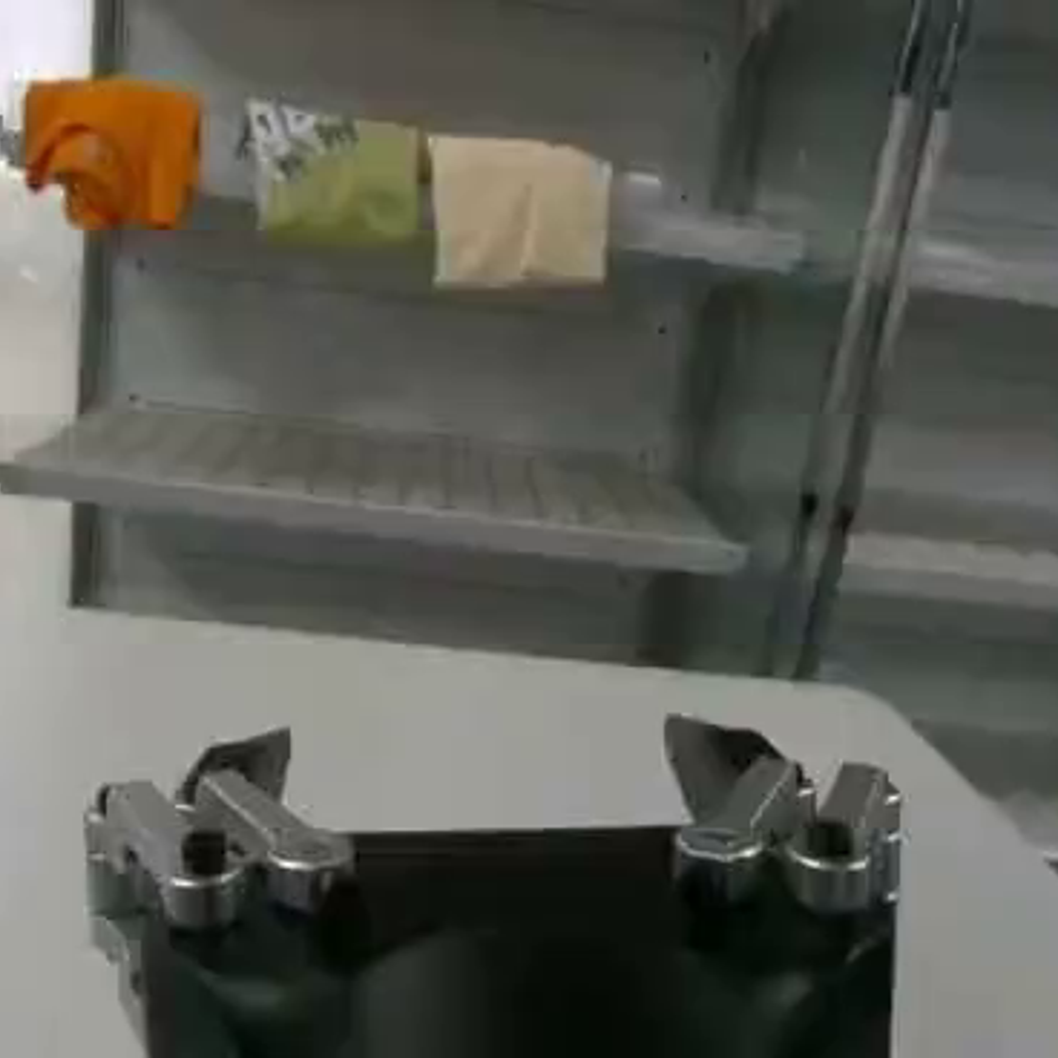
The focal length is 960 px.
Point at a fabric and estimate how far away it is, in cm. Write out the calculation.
Position in the image: (110, 130)
Edge pixels: (24, 153), (196, 153)
Size in the image = 196 − 24 = 172 px
True size ≈ 18.4 cm
Distance from the camera = focal length × true size / size in the image = 960 × 18.4 / 172 = 102.7 cm
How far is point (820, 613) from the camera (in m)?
1.07
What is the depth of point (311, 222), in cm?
101.9
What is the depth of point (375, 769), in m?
0.46
